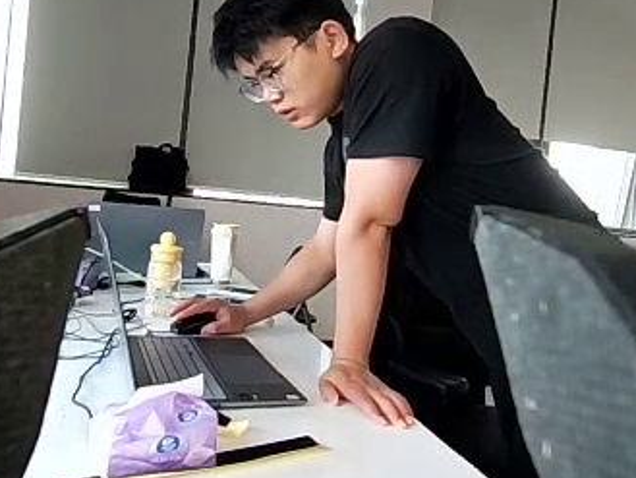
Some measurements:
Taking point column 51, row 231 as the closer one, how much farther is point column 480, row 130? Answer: about 84.7cm
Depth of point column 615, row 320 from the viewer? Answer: about 6.8cm
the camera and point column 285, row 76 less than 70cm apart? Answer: no
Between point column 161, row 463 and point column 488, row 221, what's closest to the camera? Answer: point column 488, row 221
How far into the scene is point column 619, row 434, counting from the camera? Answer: about 6.8cm
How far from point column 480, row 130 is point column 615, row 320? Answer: about 91.3cm
